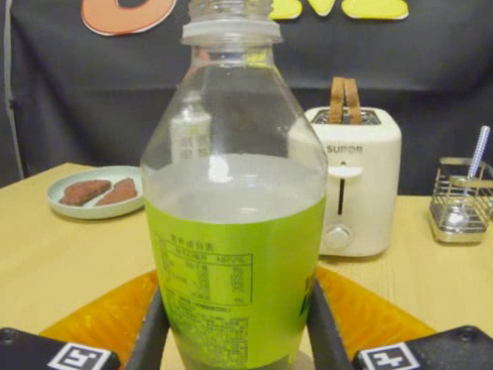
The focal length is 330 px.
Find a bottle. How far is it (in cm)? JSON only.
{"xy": [234, 189], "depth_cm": 9.3}
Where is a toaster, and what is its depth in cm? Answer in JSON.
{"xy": [364, 146], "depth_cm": 33.5}
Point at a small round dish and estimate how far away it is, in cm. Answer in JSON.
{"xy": [113, 173], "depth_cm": 62.9}
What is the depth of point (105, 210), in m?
0.470
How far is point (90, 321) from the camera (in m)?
0.090
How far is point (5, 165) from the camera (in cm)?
82.4
